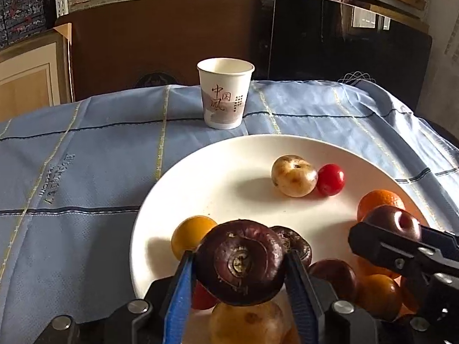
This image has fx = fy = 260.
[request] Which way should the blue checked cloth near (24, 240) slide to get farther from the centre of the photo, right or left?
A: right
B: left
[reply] B
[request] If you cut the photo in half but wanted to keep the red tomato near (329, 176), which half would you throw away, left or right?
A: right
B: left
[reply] B
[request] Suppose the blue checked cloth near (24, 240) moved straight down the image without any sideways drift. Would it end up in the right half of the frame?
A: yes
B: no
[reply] B
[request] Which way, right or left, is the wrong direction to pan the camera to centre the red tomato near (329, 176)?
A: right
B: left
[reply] B
